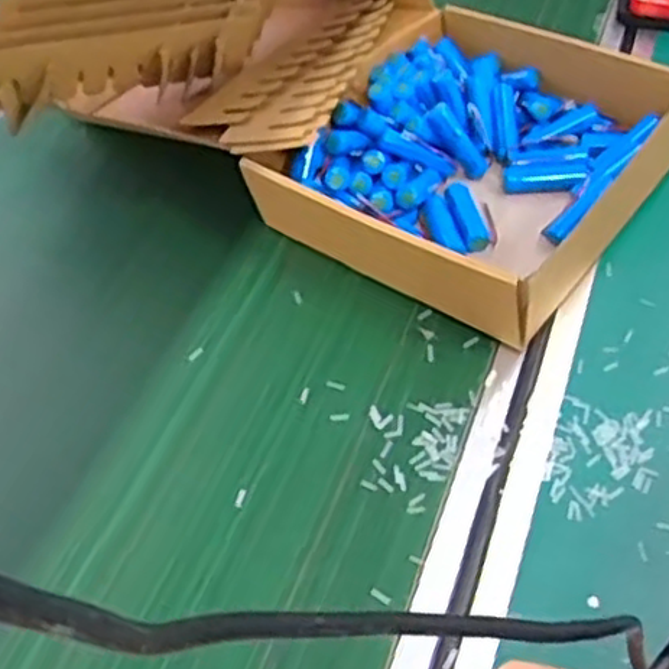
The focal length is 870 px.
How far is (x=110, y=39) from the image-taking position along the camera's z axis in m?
0.55

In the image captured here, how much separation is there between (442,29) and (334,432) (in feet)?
1.05

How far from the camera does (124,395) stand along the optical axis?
59.7 cm

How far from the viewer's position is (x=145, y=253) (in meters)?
0.60

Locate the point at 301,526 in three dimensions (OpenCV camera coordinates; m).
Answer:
(-0.014, 0.088, 0.409)

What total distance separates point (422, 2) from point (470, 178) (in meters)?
0.15

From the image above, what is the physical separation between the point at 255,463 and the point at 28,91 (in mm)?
281

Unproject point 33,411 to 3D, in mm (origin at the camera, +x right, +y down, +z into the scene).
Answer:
(-189, 48, 582)

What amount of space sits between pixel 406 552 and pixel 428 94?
29.4 cm

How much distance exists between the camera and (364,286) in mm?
505

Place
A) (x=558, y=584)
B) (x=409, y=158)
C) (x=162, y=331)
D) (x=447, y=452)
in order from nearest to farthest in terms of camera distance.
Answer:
1. (x=558, y=584)
2. (x=447, y=452)
3. (x=409, y=158)
4. (x=162, y=331)

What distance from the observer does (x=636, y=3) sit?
0.64 m

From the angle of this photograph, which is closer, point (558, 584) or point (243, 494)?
point (558, 584)

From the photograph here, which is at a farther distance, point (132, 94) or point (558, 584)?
point (132, 94)

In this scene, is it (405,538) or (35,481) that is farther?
(35,481)

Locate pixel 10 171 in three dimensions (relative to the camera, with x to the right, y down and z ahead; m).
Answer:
(-0.204, -0.105, 0.577)

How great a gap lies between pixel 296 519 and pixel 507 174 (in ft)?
0.82

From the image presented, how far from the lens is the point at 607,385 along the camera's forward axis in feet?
1.42

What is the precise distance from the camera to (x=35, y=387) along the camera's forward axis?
0.58 metres

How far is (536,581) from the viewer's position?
0.37 m

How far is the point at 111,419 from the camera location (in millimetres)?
592

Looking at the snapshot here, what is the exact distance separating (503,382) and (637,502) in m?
0.09

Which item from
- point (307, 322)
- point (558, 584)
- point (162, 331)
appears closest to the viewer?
point (558, 584)
